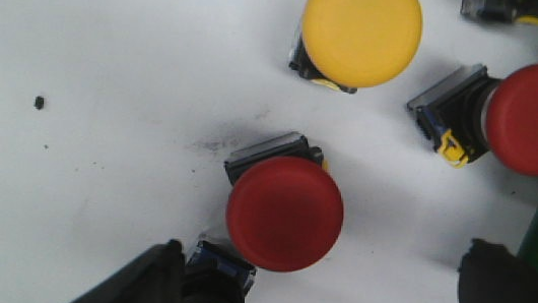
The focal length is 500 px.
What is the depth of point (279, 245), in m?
0.162
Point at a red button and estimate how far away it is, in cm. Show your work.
Pixel: (285, 204)
Endpoints: (226, 214), (342, 214)
Size in the image = 342 - 226 = 116 px
True size ≈ 3.8 cm
Distance = focal length · true size / size in the image = 500 · 3.8 / 116 = 16.4 cm
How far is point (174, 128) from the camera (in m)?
0.224
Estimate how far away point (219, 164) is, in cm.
23.0
